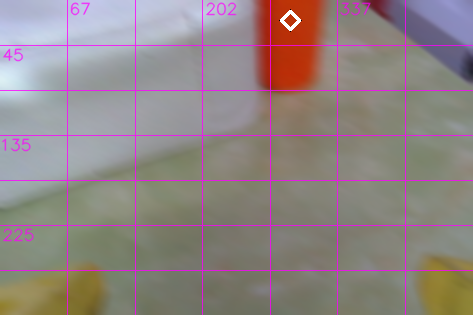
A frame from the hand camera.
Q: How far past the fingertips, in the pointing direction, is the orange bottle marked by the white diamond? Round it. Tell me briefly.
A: Roughly 15 cm.
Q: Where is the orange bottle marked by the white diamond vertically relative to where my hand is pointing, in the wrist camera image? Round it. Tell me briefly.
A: 6 cm up in the wrist view.
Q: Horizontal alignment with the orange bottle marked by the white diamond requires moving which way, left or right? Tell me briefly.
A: Going by the photo, right.
